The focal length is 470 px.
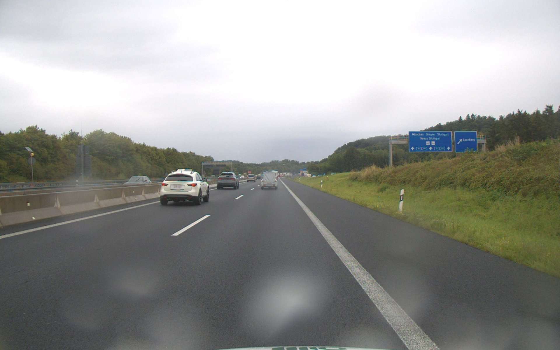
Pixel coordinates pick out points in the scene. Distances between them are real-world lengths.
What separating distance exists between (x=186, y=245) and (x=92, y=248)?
1.91 metres

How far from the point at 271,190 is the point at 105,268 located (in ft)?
134

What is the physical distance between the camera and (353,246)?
1014 cm

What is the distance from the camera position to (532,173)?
56.7 feet

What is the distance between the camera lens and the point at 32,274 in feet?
23.0

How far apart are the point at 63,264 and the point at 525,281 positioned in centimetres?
734

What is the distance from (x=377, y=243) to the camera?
430 inches

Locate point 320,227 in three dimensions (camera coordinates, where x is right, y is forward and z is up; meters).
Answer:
(1.06, 13.96, -1.57)

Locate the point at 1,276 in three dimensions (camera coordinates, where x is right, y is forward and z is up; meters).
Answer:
(-4.17, 6.93, -1.46)

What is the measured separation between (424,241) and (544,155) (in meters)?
10.6

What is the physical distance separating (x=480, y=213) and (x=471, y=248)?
8000 millimetres

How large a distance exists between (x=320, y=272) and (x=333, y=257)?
1363 mm

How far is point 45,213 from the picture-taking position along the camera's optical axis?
15227 millimetres

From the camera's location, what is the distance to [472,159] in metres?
26.8

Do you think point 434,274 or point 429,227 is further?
point 429,227

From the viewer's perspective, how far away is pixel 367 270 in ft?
25.3

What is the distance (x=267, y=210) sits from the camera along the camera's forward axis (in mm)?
20442

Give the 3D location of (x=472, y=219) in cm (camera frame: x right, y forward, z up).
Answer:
(596, 1498, -143)

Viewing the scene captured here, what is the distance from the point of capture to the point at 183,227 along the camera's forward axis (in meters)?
13.5

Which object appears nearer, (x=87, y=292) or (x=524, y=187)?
(x=87, y=292)

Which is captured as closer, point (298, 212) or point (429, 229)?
point (429, 229)

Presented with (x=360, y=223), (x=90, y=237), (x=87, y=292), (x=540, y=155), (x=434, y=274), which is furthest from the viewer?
(x=540, y=155)

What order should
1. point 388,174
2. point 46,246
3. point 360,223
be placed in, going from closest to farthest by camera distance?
point 46,246 < point 360,223 < point 388,174
